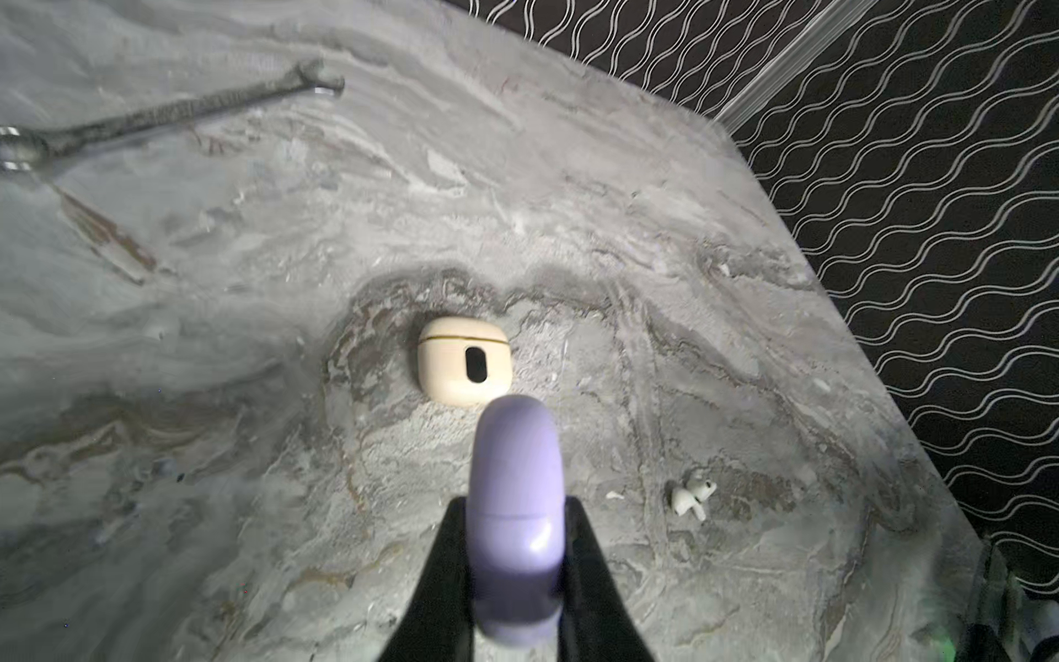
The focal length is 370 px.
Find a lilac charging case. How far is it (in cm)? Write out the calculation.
Location: (516, 495)
Edge pixels: (466, 521), (563, 521)
Size in pixels = 563 - 466 = 97 px
Actual size ~ 1.9 cm
Distance from the camera = focal length * actual size / size in pixels = 370 * 1.9 / 97 = 7.2 cm
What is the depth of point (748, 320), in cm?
42.9
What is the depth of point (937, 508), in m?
0.466
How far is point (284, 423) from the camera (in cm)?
16.4
